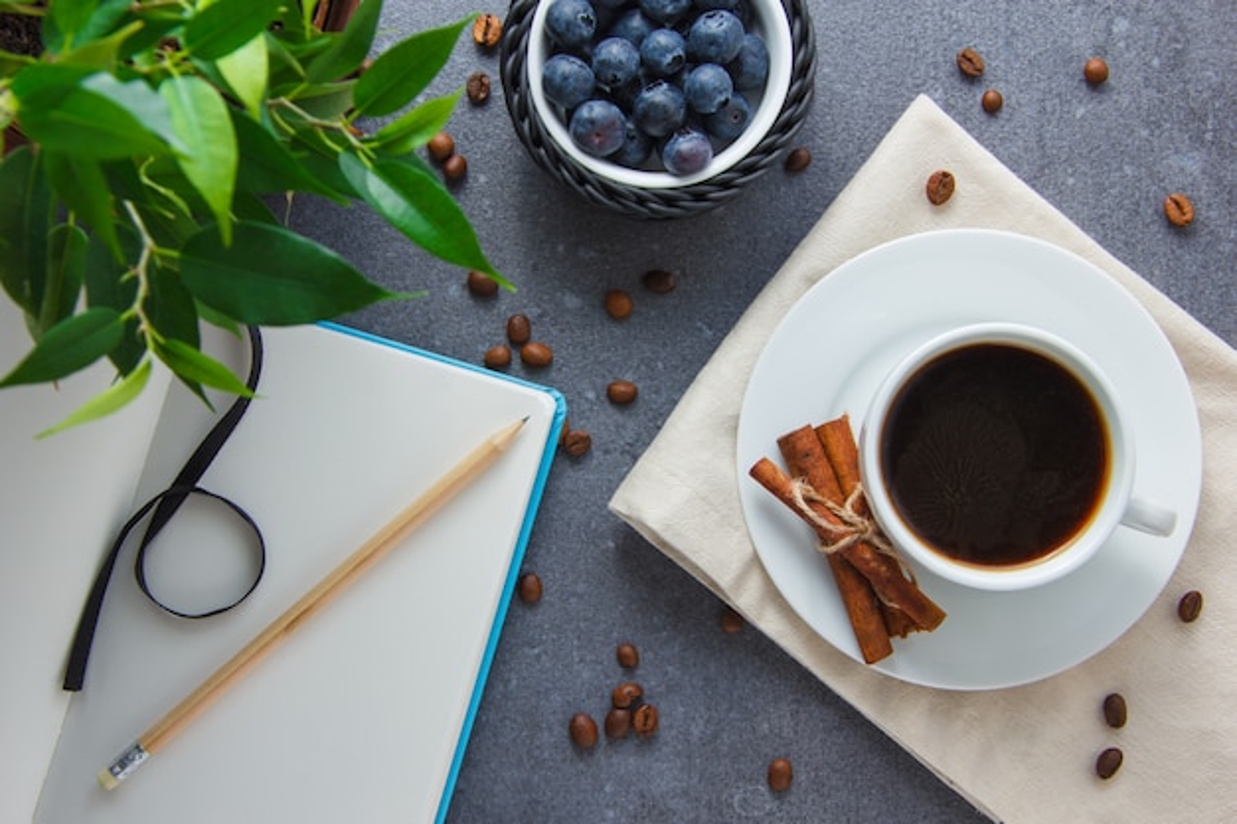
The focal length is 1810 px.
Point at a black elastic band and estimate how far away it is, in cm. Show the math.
Pixel: (163, 520)
Edges: (68, 686), (261, 338)
Apparent size = sqrt((261 - 68)**2 + (686 - 338)**2) = 398 px
Real size ~ 13.6 cm
Distance = focal length * real size / apparent size = 1810 * 13.6 / 398 = 61.8 cm
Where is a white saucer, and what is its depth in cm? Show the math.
Pixel: (848, 376)
Edges: (864, 253), (1097, 649)
Apparent size = sqrt((1097 - 864)**2 + (649 - 253)**2) = 459 px
Real size ~ 15.2 cm
Distance = focal length * real size / apparent size = 1810 * 15.2 / 459 = 59.9 cm
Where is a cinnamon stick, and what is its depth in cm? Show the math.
Pixel: (838, 564)
Edges: (795, 433), (880, 659)
Apparent size = sqrt((880 - 795)**2 + (659 - 433)**2) = 241 px
Real size ~ 8.0 cm
Distance = focal length * real size / apparent size = 1810 * 8.0 / 241 = 60.1 cm
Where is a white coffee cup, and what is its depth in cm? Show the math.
Pixel: (1006, 508)
Edges: (872, 406), (1168, 532)
Apparent size = sqrt((1168 - 872)**2 + (532 - 406)**2) = 322 px
Real size ~ 10.1 cm
Distance = focal length * real size / apparent size = 1810 * 10.1 / 322 = 56.8 cm
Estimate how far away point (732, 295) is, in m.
0.670
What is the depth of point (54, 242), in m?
0.446
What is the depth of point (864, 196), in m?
0.641
